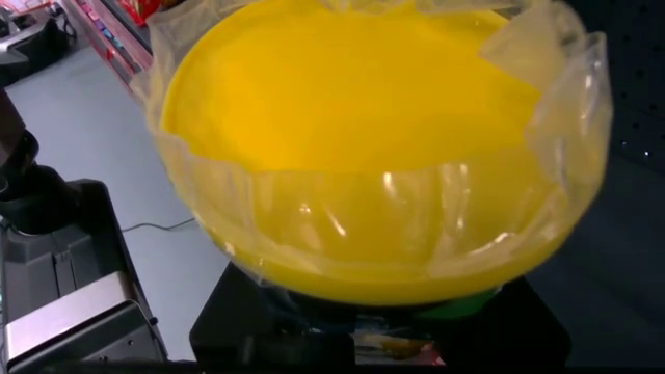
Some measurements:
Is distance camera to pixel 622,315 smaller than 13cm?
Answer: nope
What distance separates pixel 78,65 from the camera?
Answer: 230.6cm from the camera.
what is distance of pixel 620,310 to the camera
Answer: 26.4cm or so.
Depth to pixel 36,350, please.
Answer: Looks like 39.7cm.
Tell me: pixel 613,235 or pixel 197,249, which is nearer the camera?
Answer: That's pixel 613,235.
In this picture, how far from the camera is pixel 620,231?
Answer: Maybe 30.5cm.
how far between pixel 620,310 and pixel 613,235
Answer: Around 7.1cm.
